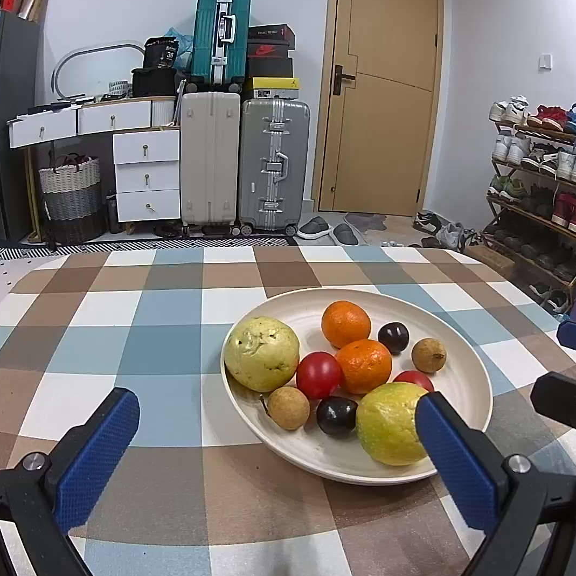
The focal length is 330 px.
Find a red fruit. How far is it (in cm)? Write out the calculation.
Position in the image: (319, 374)
Edge pixels: (302, 359), (333, 389)
Size in the image = √((333 − 302)² + (389 − 359)²) = 43 px
True size ≈ 3.2 cm
Distance from the camera = focal length × true size / size in the image = 330 × 3.2 / 43 = 24.6 cm
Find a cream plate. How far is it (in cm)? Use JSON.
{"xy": [463, 379], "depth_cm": 25.8}
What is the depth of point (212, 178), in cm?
188.2
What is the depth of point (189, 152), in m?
1.775
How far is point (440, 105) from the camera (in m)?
2.297
